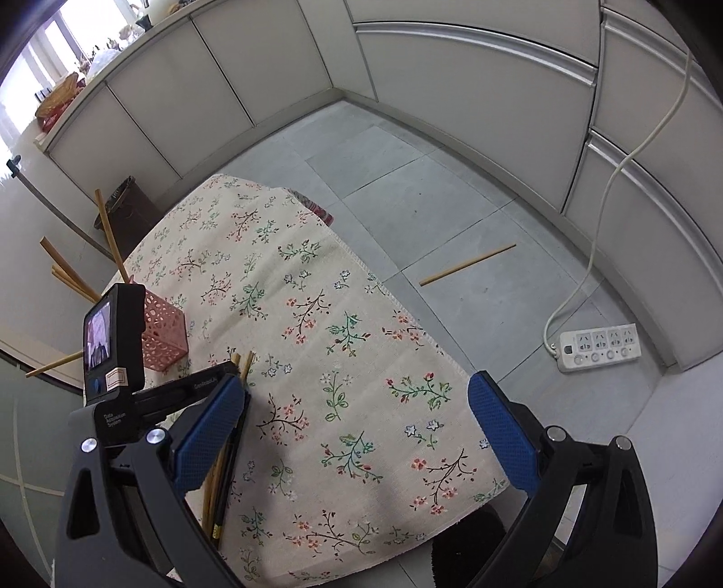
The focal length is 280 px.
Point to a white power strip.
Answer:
(598,346)

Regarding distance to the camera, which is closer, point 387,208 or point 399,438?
point 399,438

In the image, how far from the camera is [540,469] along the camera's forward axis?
0.054 meters

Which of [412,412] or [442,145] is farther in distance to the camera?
[442,145]

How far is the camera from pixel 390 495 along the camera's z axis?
18.2 centimetres

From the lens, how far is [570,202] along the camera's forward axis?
39.5cm

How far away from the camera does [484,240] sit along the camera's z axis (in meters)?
0.559

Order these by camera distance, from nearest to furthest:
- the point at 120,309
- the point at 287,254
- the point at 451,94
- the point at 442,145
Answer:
the point at 120,309, the point at 287,254, the point at 451,94, the point at 442,145

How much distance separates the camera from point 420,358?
9.07 inches

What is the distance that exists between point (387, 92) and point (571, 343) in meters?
0.870

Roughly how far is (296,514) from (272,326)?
19.2 cm

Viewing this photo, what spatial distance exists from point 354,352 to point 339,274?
0.087 m

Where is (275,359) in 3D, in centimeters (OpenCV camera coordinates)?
(-8.0, 6.0, 26.6)

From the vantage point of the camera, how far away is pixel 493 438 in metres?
0.082

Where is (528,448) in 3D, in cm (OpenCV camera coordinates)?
(5.0, 4.3, 6.1)

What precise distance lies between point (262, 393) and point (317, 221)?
20.5 cm

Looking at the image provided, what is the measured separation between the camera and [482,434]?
18.6 centimetres

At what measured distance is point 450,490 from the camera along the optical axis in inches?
6.71

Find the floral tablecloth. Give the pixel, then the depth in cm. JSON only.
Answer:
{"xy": [316, 317], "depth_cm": 27.4}
